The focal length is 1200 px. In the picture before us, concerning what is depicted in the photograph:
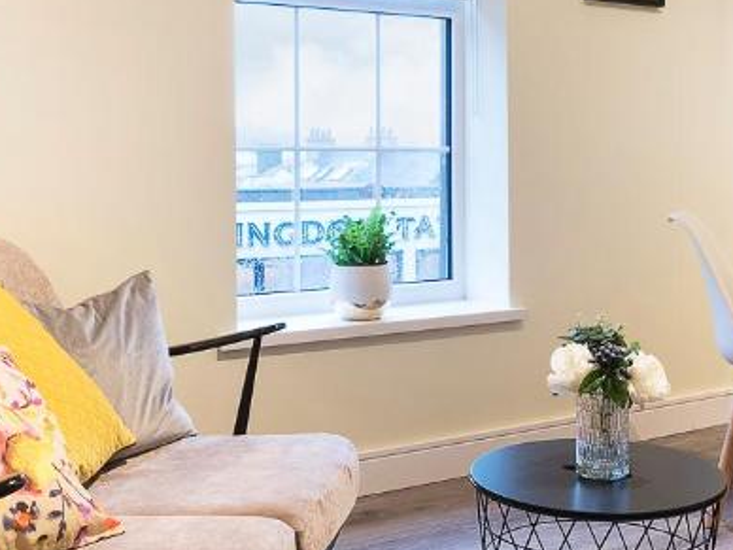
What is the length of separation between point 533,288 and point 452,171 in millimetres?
495

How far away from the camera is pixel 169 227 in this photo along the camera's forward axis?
3376 mm

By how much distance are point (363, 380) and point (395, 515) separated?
42 cm

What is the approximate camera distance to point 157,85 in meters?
3.32

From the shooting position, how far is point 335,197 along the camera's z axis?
395 centimetres

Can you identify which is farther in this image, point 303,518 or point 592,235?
point 592,235

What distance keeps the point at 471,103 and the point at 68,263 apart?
1544 mm

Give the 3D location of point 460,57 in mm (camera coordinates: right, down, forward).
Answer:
(326, -755, 4104)

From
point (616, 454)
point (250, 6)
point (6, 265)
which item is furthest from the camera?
point (250, 6)

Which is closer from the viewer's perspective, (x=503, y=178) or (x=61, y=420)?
(x=61, y=420)

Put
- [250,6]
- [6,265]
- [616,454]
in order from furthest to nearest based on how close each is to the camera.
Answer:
1. [250,6]
2. [6,265]
3. [616,454]

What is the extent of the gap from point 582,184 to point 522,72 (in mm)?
466

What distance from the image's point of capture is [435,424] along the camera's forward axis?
3.91 metres

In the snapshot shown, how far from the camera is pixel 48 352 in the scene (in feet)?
8.35

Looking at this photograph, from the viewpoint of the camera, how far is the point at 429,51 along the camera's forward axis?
13.4 ft

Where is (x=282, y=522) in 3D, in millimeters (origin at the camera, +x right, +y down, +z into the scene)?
(-152, 455, 2302)

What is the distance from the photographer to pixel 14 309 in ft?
8.45

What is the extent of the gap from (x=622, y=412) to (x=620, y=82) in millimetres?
2268

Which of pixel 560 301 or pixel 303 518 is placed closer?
pixel 303 518

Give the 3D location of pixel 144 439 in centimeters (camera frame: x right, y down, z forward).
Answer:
(-49, 36, 275)

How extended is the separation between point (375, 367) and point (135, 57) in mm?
1192

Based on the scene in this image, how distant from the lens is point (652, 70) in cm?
432

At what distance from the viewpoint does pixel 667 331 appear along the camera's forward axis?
4.43m
